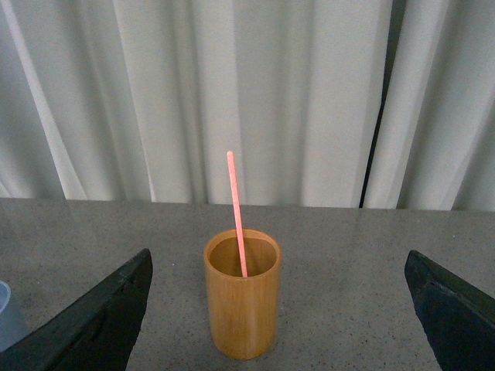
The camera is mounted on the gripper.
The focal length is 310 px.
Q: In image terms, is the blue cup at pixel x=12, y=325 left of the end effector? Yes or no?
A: Yes.
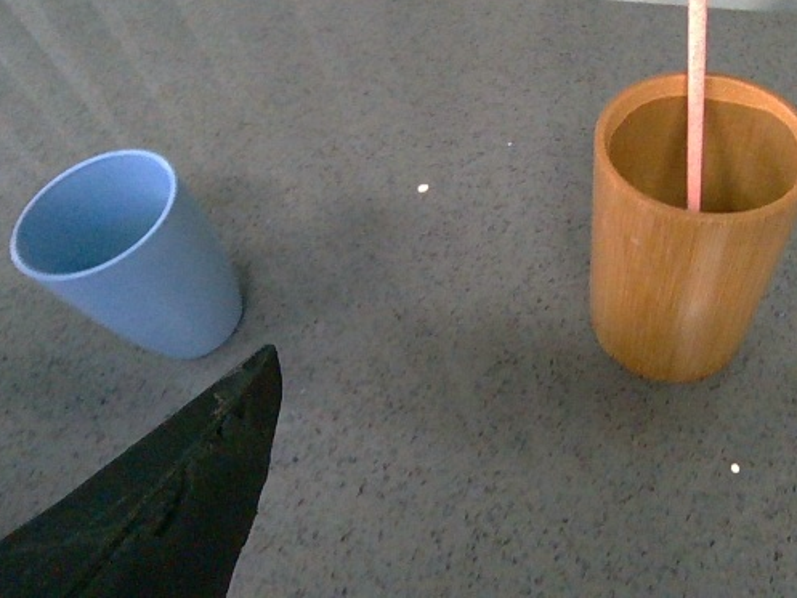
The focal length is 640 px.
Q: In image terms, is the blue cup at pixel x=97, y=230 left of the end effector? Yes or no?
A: Yes.
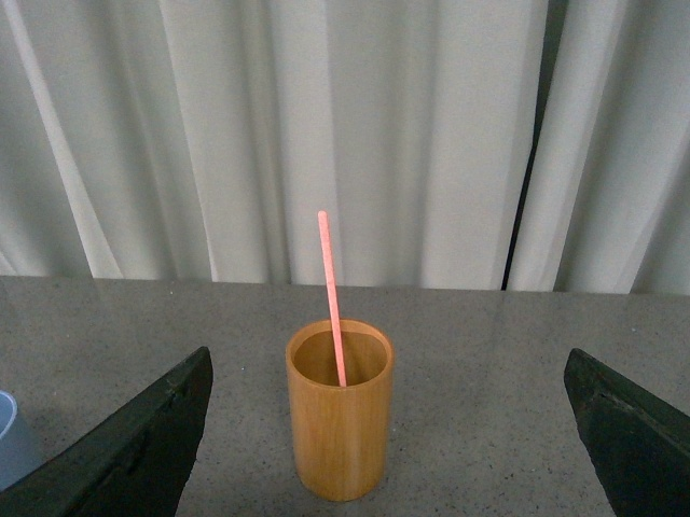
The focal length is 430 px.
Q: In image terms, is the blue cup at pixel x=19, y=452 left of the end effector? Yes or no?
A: Yes.
